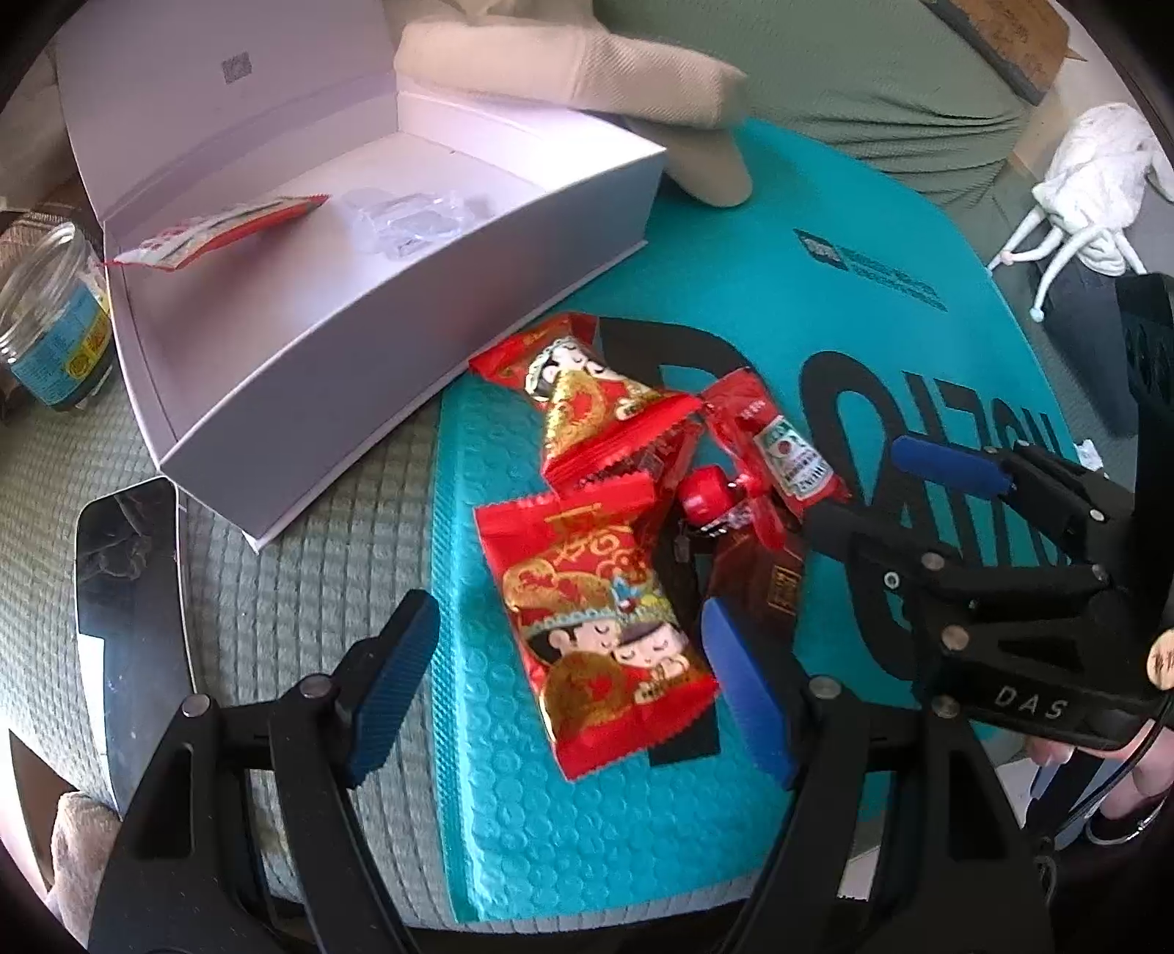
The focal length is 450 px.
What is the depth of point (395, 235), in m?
0.185
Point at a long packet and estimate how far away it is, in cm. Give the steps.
Position in the image: (617, 677)
Opposite edges: (517, 646), (666, 599)
Span in the image = √((666 - 517)² + (646 - 599)²) = 156 px
Actual span ≈ 4.2 cm
Distance = focal length · actual span / span in the image = 450 · 4.2 / 156 = 12.1 cm
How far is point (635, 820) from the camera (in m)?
0.105
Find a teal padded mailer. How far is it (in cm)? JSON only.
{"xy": [874, 323], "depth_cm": 23.6}
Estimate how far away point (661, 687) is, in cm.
11.2
